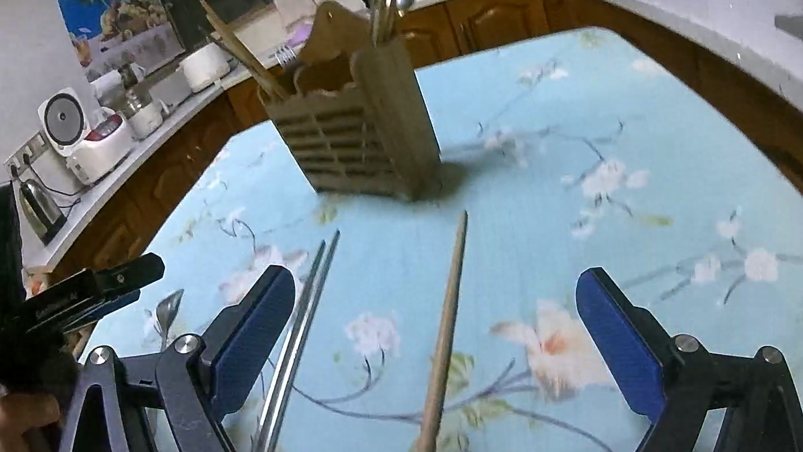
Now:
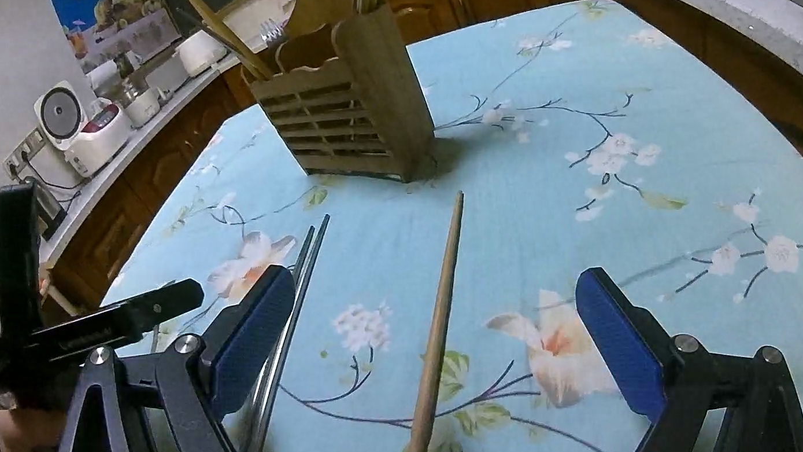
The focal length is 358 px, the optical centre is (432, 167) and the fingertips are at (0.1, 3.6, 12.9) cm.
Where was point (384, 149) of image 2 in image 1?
[393, 171]
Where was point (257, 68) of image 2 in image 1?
[274, 89]
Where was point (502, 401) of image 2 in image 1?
[504, 396]
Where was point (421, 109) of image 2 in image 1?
[428, 134]
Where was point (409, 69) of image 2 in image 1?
[418, 96]
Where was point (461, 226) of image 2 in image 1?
[466, 242]
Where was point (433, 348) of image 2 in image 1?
[441, 352]
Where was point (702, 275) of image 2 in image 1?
[685, 285]
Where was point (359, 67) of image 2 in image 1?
[373, 94]
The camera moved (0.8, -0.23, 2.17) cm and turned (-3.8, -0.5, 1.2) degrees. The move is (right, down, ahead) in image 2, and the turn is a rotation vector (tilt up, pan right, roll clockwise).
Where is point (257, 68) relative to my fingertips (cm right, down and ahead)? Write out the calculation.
Match in image 1: (274, 89)
Lens distortion: too large to triangulate
Depth by eye: about 29.1 cm
Right of the camera: about -16.1 cm
Down from the camera: about -9.1 cm
From the fingertips = (right, down, depth) - fingertips = (-16.1, -9.1, 29.1) - (0.1, 3.6, 12.9) = (-16.2, -12.7, 16.2) cm
If I closed now, would that point be between the fingertips? no
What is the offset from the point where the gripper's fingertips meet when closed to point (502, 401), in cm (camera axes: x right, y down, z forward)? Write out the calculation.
Match in image 1: (504, 396)
Lens distortion: large, but it mostly cancels out here
Without the rotation = (504, 396) rotated by (3.8, 0.5, -1.2) degrees = (509, 363)
Shift in y = 363 - 401 = -38 px
Pixels from centre = 363 - 167 = 196 px
Depth = (focal length * move down - pixels from centre * move ahead) / shift = (358 * (-0.23) - 196 * 2.17) / (-38) = (-82.34 - 425.32) / (-38) = -507.66 / (-38) = 13.4 cm
Right of the camera: about 3.1 cm
Down from the camera: about 10.6 cm
From the fingertips = (right, down, depth) - fingertips = (3.1, 10.6, 13.4) - (0.1, 3.6, 12.9) = (3.0, 7.0, 0.5) cm
If I closed now, would that point be between the fingertips? no
